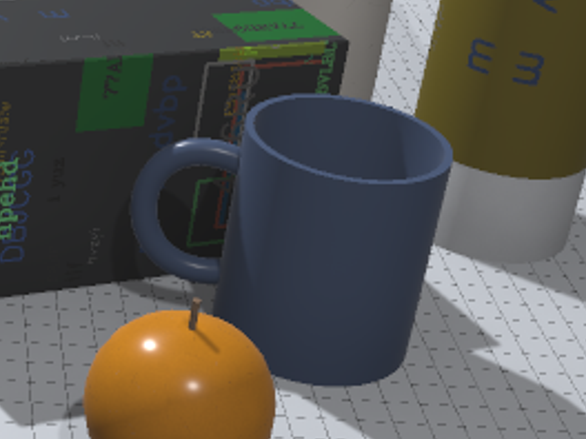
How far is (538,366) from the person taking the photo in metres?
0.65

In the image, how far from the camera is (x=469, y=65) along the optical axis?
2.272 ft

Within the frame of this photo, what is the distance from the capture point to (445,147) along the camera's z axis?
61.2cm

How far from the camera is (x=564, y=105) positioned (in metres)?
0.69

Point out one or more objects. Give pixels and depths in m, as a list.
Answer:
- mug (314,231): 0.583 m

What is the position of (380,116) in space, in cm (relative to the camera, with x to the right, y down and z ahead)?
(3.3, -3.9, 63.7)

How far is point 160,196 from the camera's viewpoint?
0.64m

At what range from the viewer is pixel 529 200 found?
2.333ft

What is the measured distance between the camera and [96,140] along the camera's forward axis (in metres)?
0.61

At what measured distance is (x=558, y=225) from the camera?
0.73 m

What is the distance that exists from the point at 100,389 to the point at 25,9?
0.18 metres

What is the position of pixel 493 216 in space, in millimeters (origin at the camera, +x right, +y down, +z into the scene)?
(83, -1, 713)
